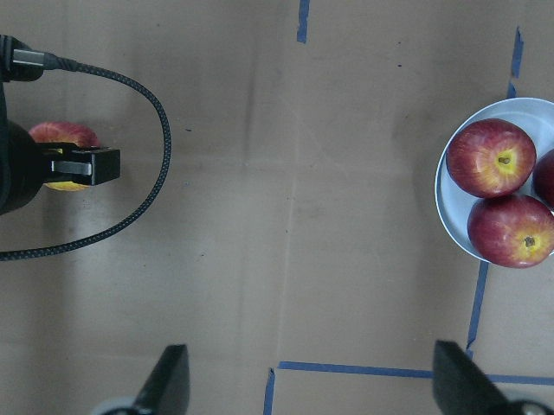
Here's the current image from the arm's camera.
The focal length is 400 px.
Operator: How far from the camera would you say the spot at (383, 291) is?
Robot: 47cm
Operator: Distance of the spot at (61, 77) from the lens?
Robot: 43cm
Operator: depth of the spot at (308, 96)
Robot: 44cm
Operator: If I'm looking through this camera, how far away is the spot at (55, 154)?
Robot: 33cm
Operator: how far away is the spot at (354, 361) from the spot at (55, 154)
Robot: 39cm
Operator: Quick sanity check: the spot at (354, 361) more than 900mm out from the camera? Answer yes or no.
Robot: no
